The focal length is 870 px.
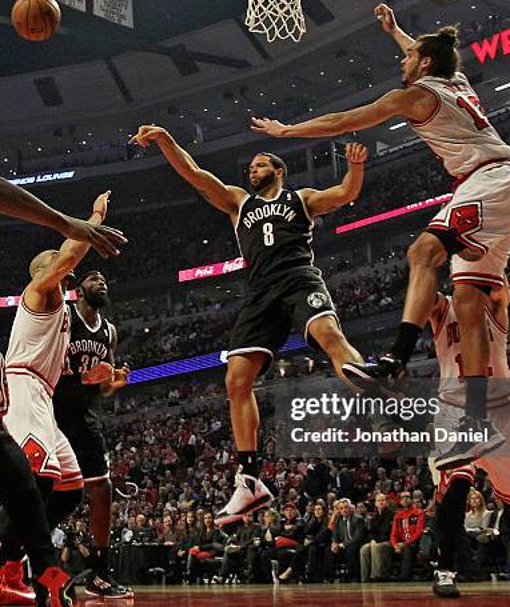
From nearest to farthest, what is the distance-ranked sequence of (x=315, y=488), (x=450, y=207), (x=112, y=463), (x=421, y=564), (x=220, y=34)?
(x=450, y=207) → (x=421, y=564) → (x=315, y=488) → (x=112, y=463) → (x=220, y=34)

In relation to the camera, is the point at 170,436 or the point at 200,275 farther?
the point at 200,275

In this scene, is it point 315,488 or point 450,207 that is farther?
point 315,488

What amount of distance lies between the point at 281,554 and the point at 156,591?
11.6 ft

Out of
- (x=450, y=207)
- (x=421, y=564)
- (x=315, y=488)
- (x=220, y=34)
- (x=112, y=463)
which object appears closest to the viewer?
(x=450, y=207)

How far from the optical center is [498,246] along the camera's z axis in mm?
4492

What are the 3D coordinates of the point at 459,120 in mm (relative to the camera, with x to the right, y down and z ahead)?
(1102, -983, 4618)

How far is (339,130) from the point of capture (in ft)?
15.2

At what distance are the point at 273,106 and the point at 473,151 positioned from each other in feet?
91.1

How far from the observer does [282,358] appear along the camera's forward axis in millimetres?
28718

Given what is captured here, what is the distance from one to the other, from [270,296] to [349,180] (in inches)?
38.1

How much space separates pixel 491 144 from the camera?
462cm

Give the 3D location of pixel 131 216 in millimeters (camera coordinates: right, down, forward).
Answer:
(-5043, -3548, 35370)

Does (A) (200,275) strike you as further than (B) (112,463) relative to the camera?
Yes

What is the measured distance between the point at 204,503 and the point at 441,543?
12948mm

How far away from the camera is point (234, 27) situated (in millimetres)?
29142

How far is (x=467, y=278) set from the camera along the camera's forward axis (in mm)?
4619

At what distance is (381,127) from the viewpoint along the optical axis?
31.9m

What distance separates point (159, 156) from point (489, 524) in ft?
78.9

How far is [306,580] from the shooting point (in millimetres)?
11393

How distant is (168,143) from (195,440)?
19.4 meters

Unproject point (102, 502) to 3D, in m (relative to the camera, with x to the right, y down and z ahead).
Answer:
(-1.04, 1.35, 5.93)

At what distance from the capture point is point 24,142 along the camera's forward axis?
3426cm
